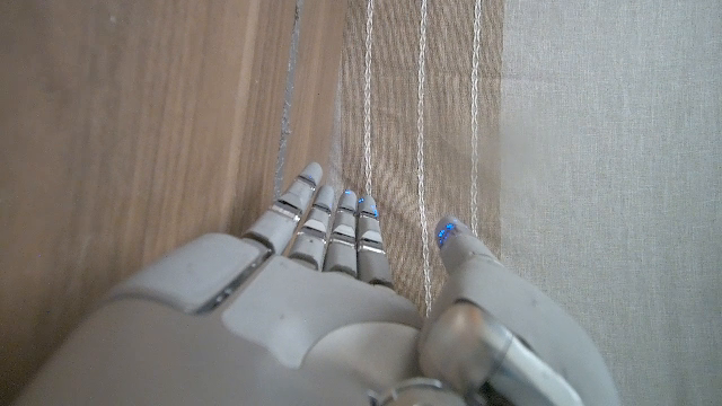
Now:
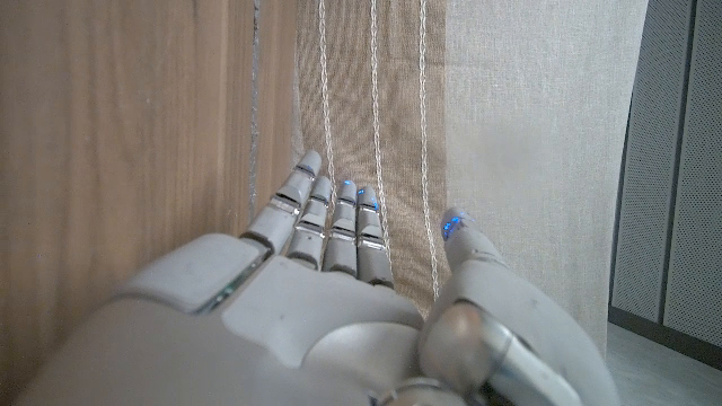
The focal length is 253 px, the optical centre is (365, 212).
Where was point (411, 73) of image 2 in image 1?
[461, 88]
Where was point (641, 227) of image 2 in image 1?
out of view
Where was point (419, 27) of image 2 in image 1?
[472, 40]
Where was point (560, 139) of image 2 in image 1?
[648, 164]
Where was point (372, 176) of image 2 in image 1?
[413, 197]
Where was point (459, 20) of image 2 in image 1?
[519, 31]
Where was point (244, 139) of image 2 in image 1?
[272, 134]
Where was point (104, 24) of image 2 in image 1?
out of view
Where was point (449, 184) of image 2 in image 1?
[504, 211]
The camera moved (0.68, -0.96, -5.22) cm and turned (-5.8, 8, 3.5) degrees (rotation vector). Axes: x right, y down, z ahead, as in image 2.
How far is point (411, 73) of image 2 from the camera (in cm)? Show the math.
In image 1: (461, 88)
Lens distortion: small, but non-square pixels can throw off triangulation
Depth by eye ≈ 54.0 cm
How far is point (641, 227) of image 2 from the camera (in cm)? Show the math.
In image 1: out of view, so can't triangulate
Depth by eye ≈ 108.7 cm
